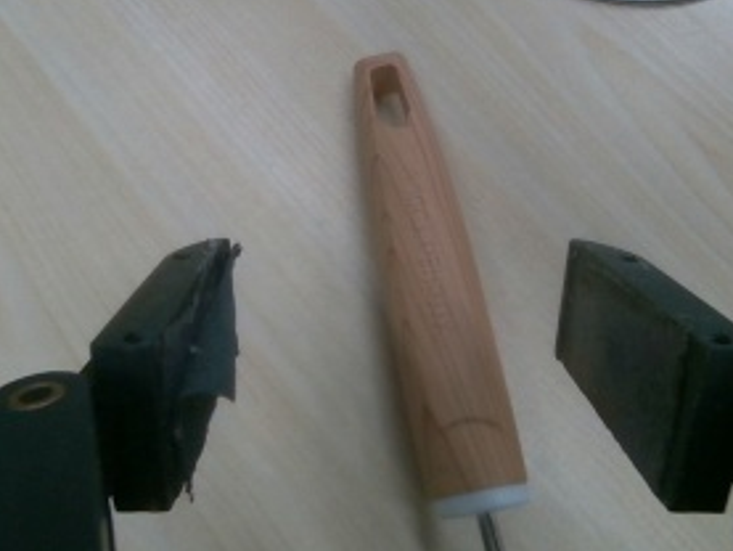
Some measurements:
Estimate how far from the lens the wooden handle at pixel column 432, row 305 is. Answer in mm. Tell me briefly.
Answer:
The camera is separated from the wooden handle at pixel column 432, row 305 by 135 mm.
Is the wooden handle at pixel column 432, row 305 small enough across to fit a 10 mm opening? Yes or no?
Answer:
no
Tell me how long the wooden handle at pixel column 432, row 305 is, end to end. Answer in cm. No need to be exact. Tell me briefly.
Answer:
The length of the wooden handle at pixel column 432, row 305 is about 12 cm.
